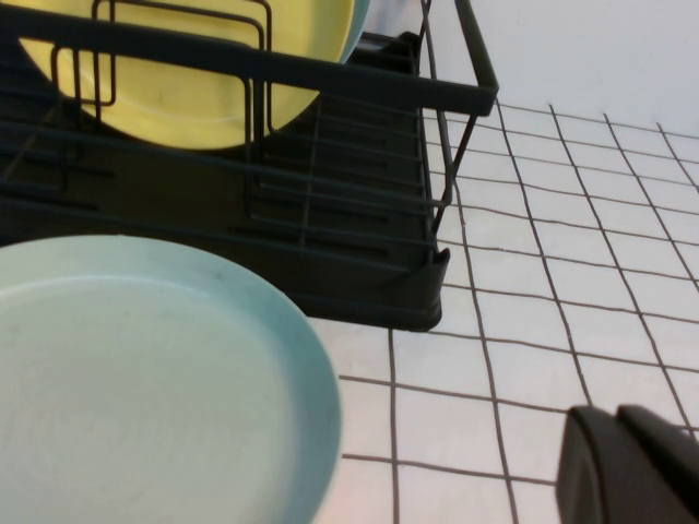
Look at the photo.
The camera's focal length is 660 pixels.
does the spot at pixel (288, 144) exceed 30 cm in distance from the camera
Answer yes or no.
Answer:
yes
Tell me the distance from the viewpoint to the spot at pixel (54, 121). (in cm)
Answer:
about 40.7 cm
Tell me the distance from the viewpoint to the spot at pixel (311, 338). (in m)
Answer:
about 0.304 m
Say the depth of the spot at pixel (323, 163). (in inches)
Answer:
about 17.4 in
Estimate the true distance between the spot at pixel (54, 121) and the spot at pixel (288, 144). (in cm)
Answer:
about 14.7 cm
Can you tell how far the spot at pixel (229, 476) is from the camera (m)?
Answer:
about 0.266 m
